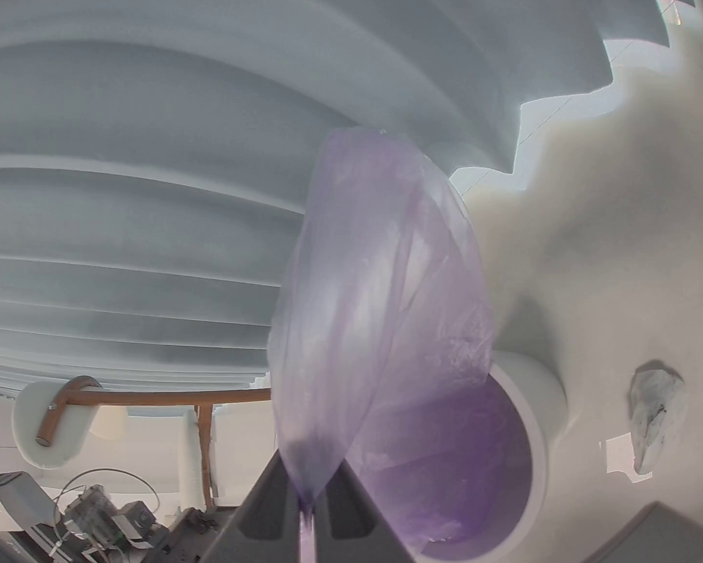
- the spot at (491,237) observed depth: 0.382 m.
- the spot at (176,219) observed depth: 0.322 m.
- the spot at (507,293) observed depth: 0.348 m.
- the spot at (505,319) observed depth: 0.343 m.
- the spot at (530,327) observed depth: 0.311 m.
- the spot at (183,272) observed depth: 0.350 m.
